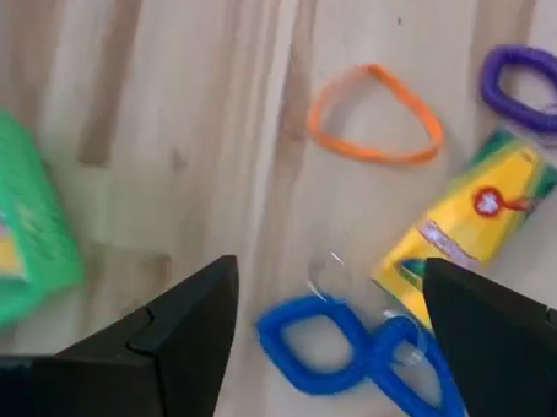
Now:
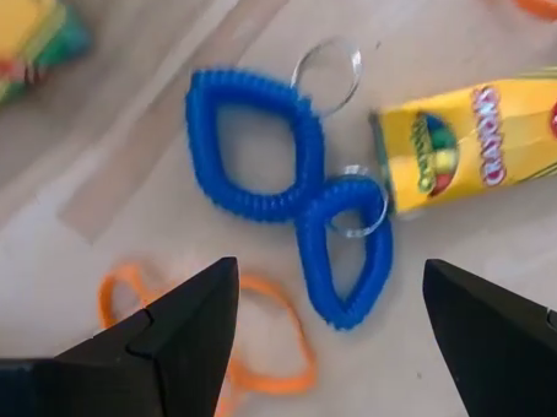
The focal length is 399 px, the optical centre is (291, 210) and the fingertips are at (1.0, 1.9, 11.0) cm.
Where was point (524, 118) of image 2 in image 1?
[462, 223]
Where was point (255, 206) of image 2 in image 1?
[340, 380]
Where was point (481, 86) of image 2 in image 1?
[419, 224]
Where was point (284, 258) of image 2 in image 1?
[381, 403]
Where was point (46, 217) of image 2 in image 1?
out of view
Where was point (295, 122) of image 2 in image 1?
[330, 313]
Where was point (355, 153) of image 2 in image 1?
[380, 306]
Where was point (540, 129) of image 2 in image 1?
[477, 221]
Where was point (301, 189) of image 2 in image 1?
[360, 353]
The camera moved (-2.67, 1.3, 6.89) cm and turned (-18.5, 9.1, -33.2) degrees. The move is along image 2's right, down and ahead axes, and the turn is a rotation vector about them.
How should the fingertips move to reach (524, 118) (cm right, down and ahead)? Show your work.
Same point in image 1: (462, 223)
Lens distortion: small
With the camera's turn undone = (462, 223) rotated by (18.5, -9.1, 33.2) degrees = (397, 173)
Parallax in x = 397 - 524 = -127 px
Pixels from centre = 397 - 291 = 106 px
Depth = (focal length · move right - pixels from centre · move ahead) / parallax = (399 · (-2.67) - 106 · 6.89) / (-127) = (-1065.33 - 730.34) / (-127) = -1795.67 / (-127) = 14.1 cm
Right of the camera = (x - centre x) · depth / focal length = (524 - 291) · 14.1 / 399 = 8.2 cm
Down from the camera = (y - centre y) · depth / focal length = (118 - 210) · 14.1 / 399 = -3.3 cm
Offset = (right, down, depth) - fingertips = (8.2, -3.3, 14.1) - (1.0, 1.9, 11.0) = (7.2, -5.2, 3.1) cm
Between the fingers? no
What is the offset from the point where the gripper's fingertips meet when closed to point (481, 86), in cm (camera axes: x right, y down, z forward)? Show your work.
Same point in image 1: (419, 224)
Lens distortion: small
With the camera's turn undone = (419, 224) rotated by (18.5, -9.1, 33.2) degrees = (365, 151)
Parallax in x = 365 - 481 = -116 px
Pixels from centre = 365 - 291 = 74 px
Depth = (focal length · move right - pixels from centre · move ahead) / parallax = (399 · (-2.67) - 74 · 6.89) / (-116) = (-1065.33 - 509.86) / (-116) = -1575.19 / (-116) = 13.6 cm
Right of the camera = (x - centre x) · depth / focal length = (481 - 291) · 13.6 / 399 = 6.5 cm
Down from the camera = (y - centre y) · depth / focal length = (86 - 210) · 13.6 / 399 = -4.2 cm
Offset = (right, down, depth) - fingertips = (6.5, -4.2, 13.6) - (1.0, 1.9, 11.0) = (5.5, -6.1, 2.6) cm
Between the fingers? no
